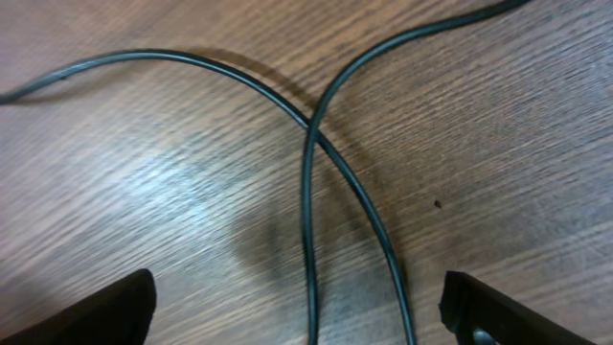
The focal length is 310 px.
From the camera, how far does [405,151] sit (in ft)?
0.347

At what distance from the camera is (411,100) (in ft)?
0.339

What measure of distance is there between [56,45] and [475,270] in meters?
0.184

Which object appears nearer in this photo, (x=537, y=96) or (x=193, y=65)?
(x=537, y=96)

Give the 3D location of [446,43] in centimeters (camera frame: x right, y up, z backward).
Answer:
(4.6, 4.1, -9.9)

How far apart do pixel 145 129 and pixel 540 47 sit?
0.141m

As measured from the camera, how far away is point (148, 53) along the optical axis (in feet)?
0.389

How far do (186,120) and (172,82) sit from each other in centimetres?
1.5

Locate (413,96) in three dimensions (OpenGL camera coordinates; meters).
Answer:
(0.036, 0.025, -0.103)

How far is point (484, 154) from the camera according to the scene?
0.101m

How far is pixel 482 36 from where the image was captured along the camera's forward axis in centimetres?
9.7

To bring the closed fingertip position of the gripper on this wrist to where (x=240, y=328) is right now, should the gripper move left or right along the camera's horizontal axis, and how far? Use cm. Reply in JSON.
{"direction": "left", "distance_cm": 2.5}

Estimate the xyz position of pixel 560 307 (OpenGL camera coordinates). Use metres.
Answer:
(0.085, -0.045, -0.102)

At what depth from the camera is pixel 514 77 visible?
9.7 cm

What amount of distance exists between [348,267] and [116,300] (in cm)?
7.4

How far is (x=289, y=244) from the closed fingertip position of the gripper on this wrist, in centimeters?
2.5

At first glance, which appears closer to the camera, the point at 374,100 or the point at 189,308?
the point at 374,100

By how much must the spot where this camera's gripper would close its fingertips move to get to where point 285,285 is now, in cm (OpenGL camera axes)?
(-0.7, -0.9, -2.5)

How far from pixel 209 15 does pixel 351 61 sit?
55 mm

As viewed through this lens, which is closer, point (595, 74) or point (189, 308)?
point (595, 74)

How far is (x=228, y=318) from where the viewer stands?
12.7 cm

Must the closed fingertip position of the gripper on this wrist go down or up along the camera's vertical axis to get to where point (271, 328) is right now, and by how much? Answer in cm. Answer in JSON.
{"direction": "down", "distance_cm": 2.8}

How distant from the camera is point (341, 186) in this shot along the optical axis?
0.366ft

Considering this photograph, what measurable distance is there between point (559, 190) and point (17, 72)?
0.213 metres

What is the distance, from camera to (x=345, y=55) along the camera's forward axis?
0.106 metres
